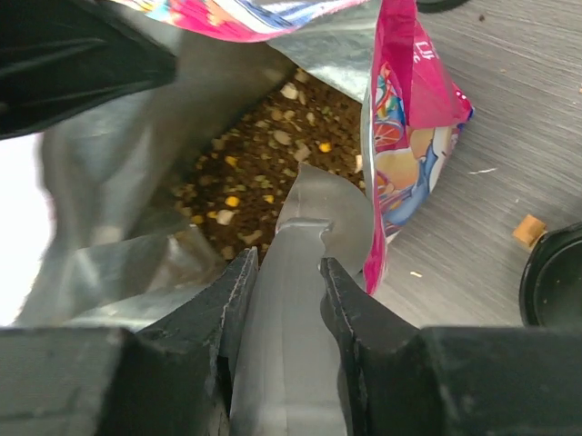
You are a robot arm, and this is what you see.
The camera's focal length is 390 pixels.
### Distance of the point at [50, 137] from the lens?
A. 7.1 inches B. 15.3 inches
A

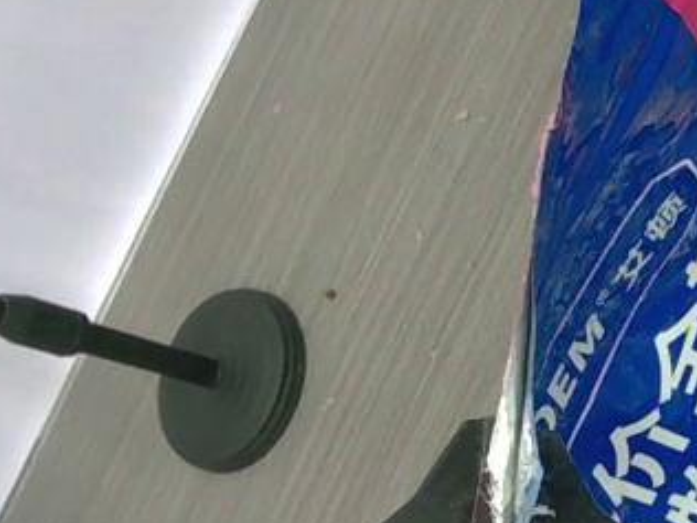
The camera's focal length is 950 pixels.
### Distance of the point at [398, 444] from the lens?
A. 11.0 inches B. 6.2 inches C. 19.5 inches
C

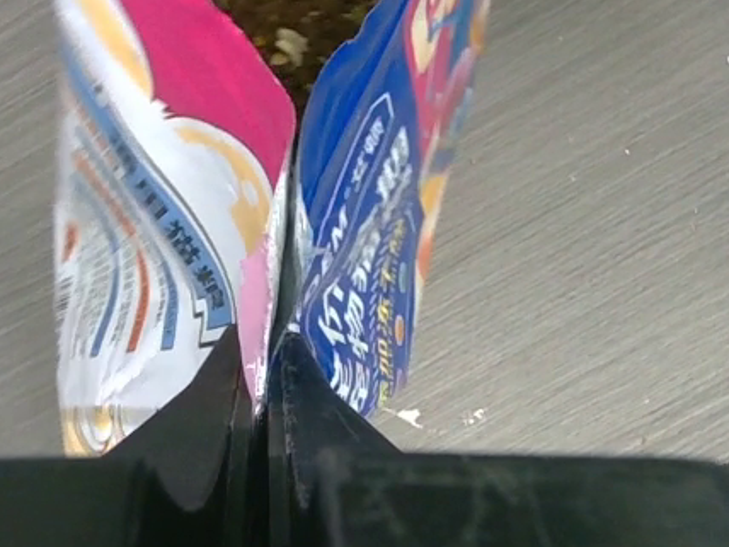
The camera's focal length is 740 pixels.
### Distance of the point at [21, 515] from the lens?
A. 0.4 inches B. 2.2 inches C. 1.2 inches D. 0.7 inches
C

